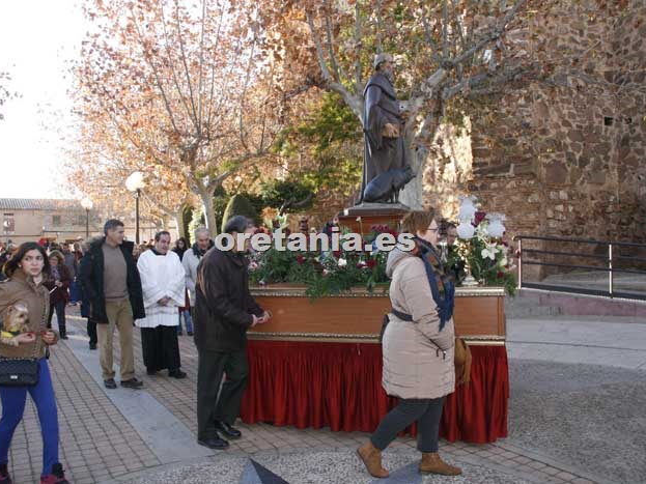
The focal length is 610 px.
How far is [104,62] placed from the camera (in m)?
16.5

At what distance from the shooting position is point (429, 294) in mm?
3823

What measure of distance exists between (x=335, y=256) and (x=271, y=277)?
68 cm

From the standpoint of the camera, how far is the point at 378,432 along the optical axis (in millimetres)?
4138

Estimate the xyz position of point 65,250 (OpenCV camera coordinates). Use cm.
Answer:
(-815, 26, 1933)

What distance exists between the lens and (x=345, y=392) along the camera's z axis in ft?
16.9

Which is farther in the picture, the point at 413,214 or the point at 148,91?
the point at 148,91

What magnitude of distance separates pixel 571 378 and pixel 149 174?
15.6 m

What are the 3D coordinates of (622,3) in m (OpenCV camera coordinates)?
(5.36, -4.26, 10.94)

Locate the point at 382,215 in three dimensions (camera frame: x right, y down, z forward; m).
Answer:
(0.64, -0.29, 6.57)

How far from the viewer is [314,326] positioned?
5230 mm

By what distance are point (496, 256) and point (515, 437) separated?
1.48 m

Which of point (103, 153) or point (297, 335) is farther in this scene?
point (103, 153)

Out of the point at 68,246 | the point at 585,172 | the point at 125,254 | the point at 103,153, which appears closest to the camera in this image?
the point at 125,254

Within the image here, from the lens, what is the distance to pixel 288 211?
21.4 metres

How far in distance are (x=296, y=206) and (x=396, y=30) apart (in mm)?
10298

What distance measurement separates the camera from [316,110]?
16671 millimetres

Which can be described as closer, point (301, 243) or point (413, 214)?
point (413, 214)

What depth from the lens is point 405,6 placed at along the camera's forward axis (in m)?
12.1

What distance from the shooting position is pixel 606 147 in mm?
16345

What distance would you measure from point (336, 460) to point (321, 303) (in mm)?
1301

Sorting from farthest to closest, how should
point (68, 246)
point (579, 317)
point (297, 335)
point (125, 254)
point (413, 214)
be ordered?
point (68, 246)
point (579, 317)
point (125, 254)
point (297, 335)
point (413, 214)

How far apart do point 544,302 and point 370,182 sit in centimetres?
643
